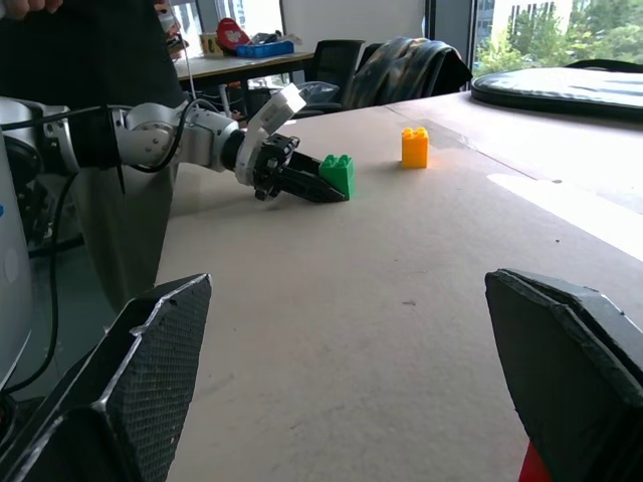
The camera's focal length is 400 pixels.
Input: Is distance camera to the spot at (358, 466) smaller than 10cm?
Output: No.
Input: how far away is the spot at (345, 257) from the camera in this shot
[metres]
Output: Approx. 0.321m.
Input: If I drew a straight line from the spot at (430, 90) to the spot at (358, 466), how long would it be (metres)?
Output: Approx. 0.947m.
